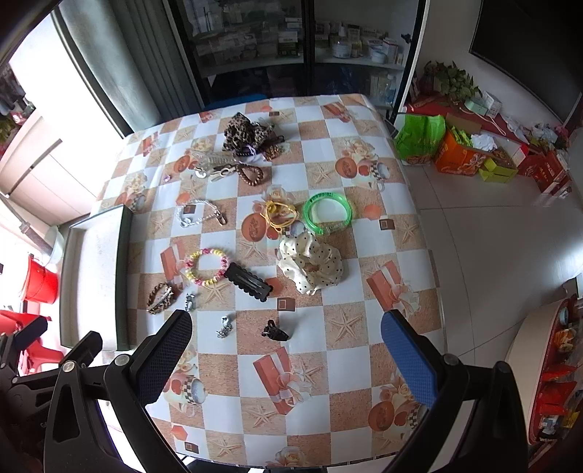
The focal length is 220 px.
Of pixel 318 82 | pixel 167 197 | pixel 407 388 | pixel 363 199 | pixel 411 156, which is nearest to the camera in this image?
pixel 407 388

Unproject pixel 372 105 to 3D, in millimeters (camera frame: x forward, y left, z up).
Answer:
(475, -230, 380)

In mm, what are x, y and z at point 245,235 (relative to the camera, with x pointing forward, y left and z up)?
(363, 66, 21)

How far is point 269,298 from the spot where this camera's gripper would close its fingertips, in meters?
0.20

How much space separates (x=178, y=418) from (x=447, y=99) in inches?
70.68

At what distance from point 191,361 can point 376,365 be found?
277 mm

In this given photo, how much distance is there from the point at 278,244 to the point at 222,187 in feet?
0.54

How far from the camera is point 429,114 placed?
2.715ft

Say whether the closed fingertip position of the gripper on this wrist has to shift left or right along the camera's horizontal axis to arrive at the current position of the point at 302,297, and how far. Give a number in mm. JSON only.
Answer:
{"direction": "right", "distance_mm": 23}

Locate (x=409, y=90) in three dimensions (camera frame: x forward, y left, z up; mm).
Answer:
(777, -610, 783)

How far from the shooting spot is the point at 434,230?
94.2 centimetres

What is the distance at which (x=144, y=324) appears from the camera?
31.7 cm

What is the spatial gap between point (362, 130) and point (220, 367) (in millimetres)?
533

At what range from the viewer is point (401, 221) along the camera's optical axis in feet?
1.12

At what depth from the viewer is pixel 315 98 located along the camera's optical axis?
497 mm

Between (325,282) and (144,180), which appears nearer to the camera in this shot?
(325,282)

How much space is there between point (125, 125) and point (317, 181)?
25.74 inches

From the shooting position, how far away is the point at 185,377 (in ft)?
0.93

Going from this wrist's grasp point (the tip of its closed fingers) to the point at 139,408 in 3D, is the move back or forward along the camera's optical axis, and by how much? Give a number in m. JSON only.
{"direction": "back", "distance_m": 0.085}

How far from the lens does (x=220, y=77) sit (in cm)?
74.0

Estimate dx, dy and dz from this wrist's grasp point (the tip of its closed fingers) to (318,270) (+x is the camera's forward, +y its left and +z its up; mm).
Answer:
(169, -43, 7)

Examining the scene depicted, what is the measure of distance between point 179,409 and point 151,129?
2.324 ft

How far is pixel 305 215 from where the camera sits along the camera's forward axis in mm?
358

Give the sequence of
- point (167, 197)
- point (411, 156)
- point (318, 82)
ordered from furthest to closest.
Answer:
point (411, 156)
point (318, 82)
point (167, 197)

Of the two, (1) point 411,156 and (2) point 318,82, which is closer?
(2) point 318,82

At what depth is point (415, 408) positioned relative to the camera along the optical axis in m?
0.23

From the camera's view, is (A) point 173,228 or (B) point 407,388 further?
(A) point 173,228
